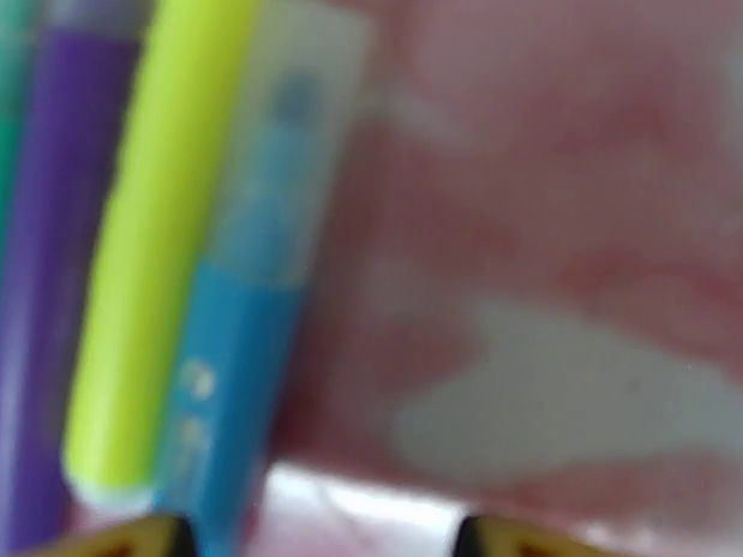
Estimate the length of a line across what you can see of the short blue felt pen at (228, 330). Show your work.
Real size ≈ 1.4 cm
Edges: (187, 321), (292, 346)
Size in pixels = √((292 − 187)² + (346 − 321)²) = 108 px
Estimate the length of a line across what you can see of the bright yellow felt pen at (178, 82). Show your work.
Real size ≈ 1.3 cm
Edges: (137, 72), (237, 98)
Size in pixels = √((237 − 137)² + (98 − 72)²) = 103 px
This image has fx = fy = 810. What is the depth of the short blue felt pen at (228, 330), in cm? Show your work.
Distance = focal length × real size / size in pixels = 810 × 1.4 / 108 = 10.5 cm
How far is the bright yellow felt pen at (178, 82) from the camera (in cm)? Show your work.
Distance = focal length × real size / size in pixels = 810 × 1.3 / 103 = 10.2 cm
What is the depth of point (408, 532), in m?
0.115
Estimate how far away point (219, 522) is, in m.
0.107
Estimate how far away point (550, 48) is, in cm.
10.3
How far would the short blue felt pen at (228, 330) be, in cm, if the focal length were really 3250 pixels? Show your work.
Distance = focal length × real size / size in pixels = 3250 × 1.4 / 108 = 42.1 cm
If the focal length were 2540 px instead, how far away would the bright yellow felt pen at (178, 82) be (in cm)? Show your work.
Distance = focal length × real size / size in pixels = 2540 × 1.3 / 103 = 32.1 cm
